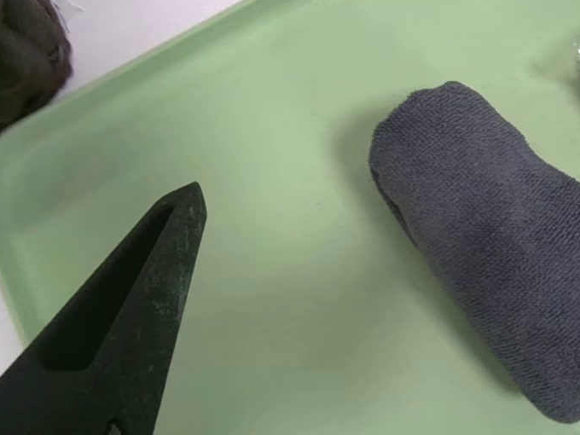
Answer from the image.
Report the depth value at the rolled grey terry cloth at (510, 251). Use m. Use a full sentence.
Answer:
The distance between the lens and the rolled grey terry cloth at (510, 251) is 0.169m.
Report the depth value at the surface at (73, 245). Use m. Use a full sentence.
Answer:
The distance between the lens and the surface at (73, 245) is 0.264m.
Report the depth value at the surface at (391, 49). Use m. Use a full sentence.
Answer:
The distance between the lens and the surface at (391, 49) is 0.239m.
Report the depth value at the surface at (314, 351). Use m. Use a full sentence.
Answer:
The distance between the lens and the surface at (314, 351) is 0.231m.
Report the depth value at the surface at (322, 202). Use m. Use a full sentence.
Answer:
The distance between the lens and the surface at (322, 202) is 0.238m.
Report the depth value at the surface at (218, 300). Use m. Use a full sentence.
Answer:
The distance between the lens and the surface at (218, 300) is 0.244m.
